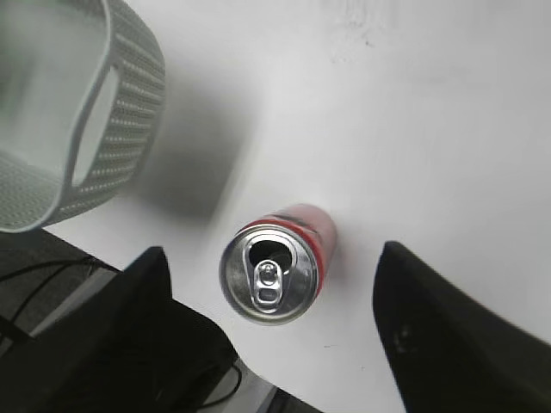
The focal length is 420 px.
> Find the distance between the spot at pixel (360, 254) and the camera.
Estimated at 36.0 centimetres.
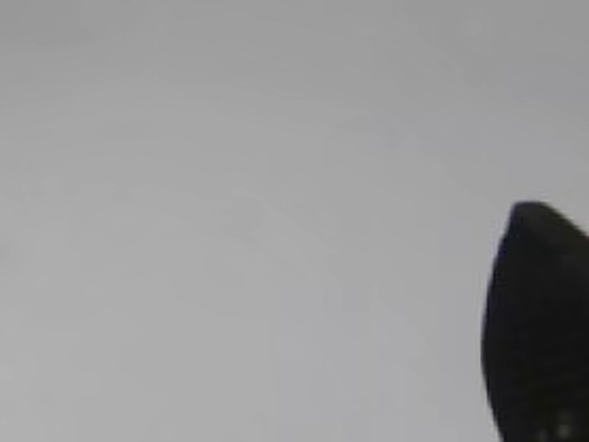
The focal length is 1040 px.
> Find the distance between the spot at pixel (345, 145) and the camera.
Estimated at 37.6 centimetres.
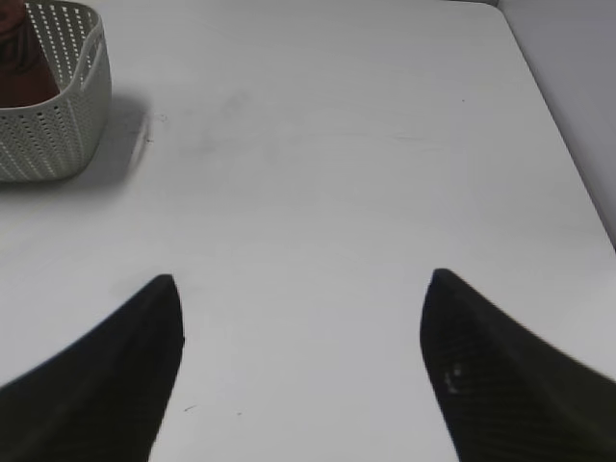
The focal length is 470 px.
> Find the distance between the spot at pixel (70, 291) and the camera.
Estimated at 33.6 centimetres.
